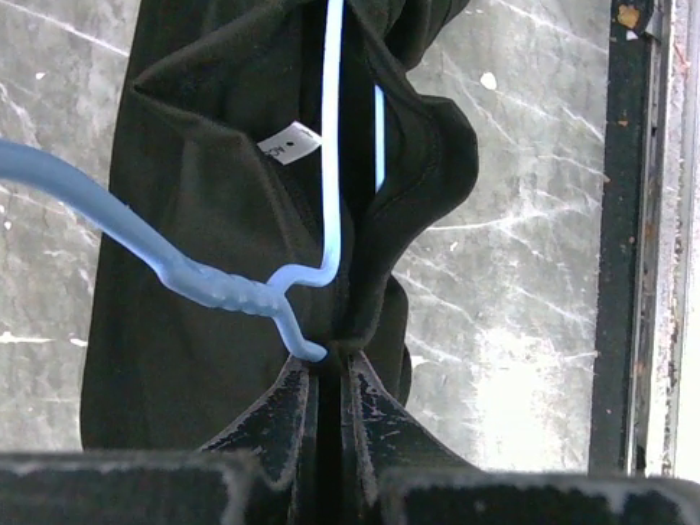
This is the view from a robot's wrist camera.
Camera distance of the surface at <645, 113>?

14.3 in

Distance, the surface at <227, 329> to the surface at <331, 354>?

7.7 in

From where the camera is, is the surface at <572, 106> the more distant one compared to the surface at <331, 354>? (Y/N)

Y

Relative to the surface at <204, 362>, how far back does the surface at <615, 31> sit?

2.0 in

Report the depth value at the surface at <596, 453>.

13.5 in

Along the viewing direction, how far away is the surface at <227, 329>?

12.2 in

